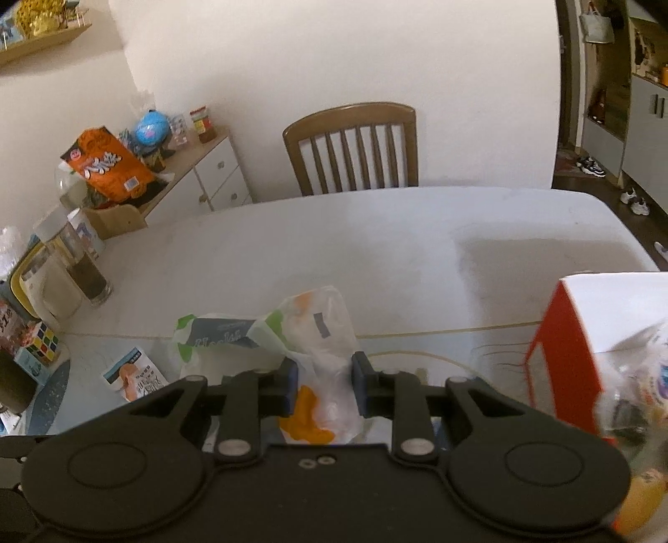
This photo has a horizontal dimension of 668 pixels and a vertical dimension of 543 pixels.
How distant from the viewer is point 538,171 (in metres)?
1.007

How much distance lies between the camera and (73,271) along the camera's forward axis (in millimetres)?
421

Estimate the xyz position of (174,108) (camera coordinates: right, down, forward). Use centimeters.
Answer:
(-62.1, -71.9, 100.4)

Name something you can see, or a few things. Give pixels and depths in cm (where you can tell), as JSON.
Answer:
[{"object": "white plastic bag", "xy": [317, 354], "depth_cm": 13.0}, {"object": "puzzle cube", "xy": [39, 346]}, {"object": "table", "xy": [375, 233], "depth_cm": 43.5}, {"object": "wooden chair", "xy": [362, 116], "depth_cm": 93.2}, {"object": "red box", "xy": [559, 354], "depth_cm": 17.8}, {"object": "glass jar", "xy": [89, 275]}]

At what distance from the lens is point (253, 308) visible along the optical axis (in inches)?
15.04

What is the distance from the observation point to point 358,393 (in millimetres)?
108

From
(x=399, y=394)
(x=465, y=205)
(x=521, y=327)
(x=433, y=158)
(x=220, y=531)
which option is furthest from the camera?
(x=433, y=158)

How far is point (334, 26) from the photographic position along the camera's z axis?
2.488 feet

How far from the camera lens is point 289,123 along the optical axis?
103.6 centimetres

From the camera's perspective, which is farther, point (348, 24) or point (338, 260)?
point (348, 24)

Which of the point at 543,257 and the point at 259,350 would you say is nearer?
the point at 259,350

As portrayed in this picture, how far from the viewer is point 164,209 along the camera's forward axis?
737 millimetres

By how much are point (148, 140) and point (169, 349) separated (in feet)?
3.254

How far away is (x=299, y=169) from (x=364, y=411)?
1.041 meters

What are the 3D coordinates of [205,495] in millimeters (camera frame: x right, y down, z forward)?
(-21, 37, 42)

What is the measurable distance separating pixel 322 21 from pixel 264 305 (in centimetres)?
96.6

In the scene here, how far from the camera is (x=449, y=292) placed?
334mm

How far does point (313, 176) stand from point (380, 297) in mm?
862
